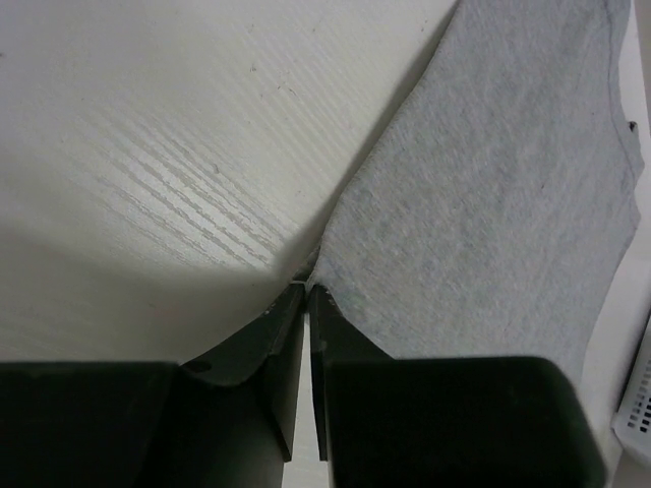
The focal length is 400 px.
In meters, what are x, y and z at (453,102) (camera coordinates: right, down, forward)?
(0.068, -0.074, 0.197)

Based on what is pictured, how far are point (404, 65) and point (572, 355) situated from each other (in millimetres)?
357

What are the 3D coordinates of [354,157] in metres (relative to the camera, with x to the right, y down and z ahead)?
(0.015, -0.038, 0.162)

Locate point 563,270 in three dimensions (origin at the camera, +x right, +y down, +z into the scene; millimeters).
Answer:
(210, 18, 337)

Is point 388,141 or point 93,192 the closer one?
point 93,192

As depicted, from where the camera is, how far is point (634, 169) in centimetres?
42.3

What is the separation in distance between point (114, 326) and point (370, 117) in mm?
123

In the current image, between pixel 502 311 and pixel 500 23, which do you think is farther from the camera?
pixel 502 311

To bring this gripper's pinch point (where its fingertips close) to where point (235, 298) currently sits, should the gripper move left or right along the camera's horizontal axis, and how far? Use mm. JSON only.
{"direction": "left", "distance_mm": 24}

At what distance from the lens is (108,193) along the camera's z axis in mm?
107

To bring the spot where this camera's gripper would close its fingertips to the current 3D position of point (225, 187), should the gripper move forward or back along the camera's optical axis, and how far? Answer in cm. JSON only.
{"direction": "back", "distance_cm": 2.2}

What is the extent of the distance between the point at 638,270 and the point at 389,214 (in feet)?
1.68

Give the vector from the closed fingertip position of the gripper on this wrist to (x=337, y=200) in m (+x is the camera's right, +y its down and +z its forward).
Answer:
(0.012, -0.036, 0.010)

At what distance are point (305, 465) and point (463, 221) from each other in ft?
0.49

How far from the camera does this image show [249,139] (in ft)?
0.43

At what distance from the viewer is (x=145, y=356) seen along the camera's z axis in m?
0.12

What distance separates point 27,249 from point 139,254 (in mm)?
27

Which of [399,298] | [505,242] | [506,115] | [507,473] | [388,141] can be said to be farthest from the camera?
[505,242]

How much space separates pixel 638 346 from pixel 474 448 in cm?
73.7

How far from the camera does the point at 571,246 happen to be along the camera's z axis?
34.2cm

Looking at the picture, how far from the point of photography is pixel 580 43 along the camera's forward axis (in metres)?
0.28

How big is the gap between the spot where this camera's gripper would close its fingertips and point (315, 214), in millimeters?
31

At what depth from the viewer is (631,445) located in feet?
1.76

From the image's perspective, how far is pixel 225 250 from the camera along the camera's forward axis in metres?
0.13

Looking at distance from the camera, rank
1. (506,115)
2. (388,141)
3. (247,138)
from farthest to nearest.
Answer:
(506,115) > (388,141) > (247,138)

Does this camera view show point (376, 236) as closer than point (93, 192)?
No

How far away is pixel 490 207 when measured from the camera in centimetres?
23.9
